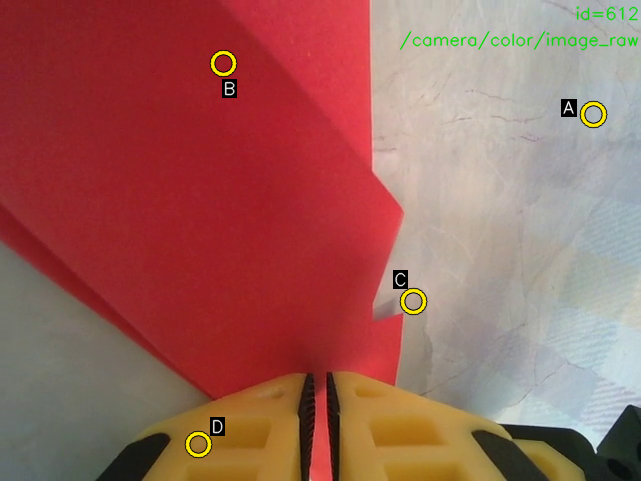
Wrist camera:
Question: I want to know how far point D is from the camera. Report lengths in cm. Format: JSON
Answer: {"value_cm": 6.1}

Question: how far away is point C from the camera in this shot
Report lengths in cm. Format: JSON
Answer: {"value_cm": 11.0}

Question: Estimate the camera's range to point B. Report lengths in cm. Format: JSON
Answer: {"value_cm": 5.9}

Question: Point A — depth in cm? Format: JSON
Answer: {"value_cm": 14.3}

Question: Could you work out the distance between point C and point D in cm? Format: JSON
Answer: {"value_cm": 6.9}

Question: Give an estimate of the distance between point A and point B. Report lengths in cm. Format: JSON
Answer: {"value_cm": 14.5}

